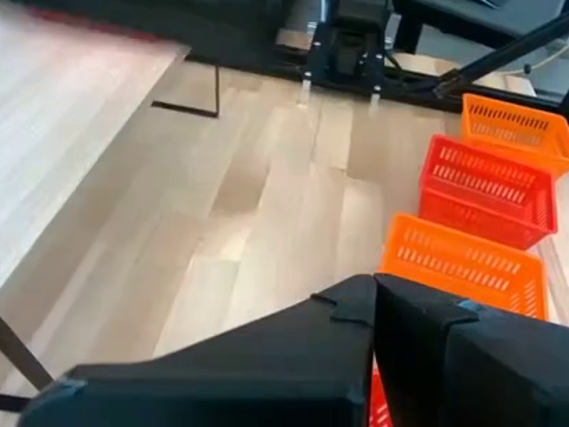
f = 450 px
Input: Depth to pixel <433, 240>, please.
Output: 43.2 cm
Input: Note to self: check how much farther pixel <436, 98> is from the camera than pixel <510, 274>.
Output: 27.3 cm
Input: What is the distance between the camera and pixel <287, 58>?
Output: 72.4 cm
